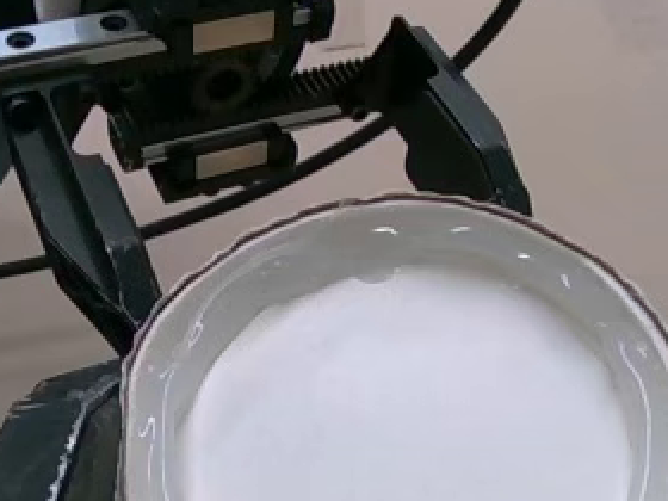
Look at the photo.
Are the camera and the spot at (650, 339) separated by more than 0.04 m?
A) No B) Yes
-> B) Yes
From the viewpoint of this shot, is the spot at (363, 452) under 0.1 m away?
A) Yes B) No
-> A) Yes
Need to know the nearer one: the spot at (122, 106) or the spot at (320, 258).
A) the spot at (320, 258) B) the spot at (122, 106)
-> A) the spot at (320, 258)
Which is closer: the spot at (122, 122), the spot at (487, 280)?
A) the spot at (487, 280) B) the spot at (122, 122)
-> A) the spot at (487, 280)
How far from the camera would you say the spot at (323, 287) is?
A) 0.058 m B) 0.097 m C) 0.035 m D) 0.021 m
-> B) 0.097 m
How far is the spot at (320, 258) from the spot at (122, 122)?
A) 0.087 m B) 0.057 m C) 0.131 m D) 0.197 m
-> C) 0.131 m
